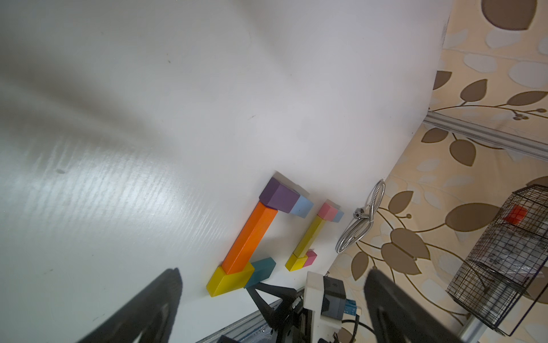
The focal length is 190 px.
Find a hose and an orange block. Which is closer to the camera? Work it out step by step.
Hose: at (351, 236), depth ≈ 61.7 cm
Orange block: at (263, 215), depth ≈ 22.5 cm
Comparison: 22.5 < 61.7
Closer to the camera: orange block
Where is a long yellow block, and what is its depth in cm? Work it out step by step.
Location: (314, 227)
Opposite edges: (297, 257), (321, 218)
Size in the image = √((321 − 297)² + (257 − 218)²) = 46 px
Actual size ≈ 8.6 cm
Depth = focal length × actual size ÷ size in the image = 190 × 8.6 ÷ 46 = 35.5 cm
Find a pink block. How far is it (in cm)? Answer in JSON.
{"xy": [311, 259], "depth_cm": 45.5}
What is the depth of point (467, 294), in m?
0.574
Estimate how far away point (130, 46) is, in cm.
9.5
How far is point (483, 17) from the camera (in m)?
0.390
